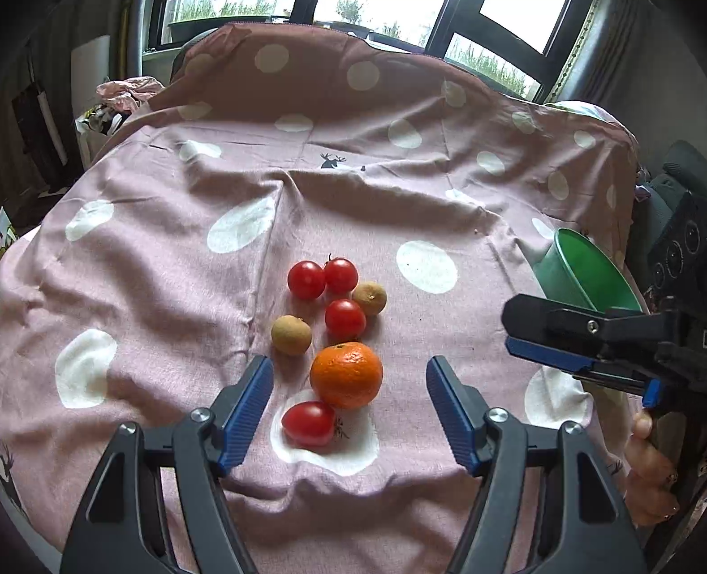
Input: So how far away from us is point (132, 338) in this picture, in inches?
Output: It's roughly 6 in from the lens.
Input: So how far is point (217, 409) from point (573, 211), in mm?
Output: Somewhere around 710 mm.
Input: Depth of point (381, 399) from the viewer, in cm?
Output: 17 cm or so.
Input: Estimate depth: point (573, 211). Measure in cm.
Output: Roughly 47 cm.
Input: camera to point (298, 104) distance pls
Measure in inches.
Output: 17 in.
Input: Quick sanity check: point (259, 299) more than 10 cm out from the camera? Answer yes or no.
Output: Yes
